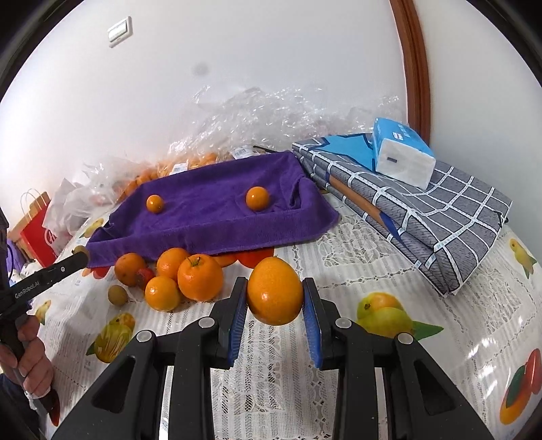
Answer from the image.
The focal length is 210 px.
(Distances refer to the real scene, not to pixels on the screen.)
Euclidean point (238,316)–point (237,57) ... 55 cm
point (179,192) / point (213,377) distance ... 34 cm
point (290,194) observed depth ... 25 cm
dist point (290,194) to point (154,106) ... 49 cm
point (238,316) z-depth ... 9 cm
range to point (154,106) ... 42 cm
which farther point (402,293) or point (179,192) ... point (179,192)
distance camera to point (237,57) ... 38 cm
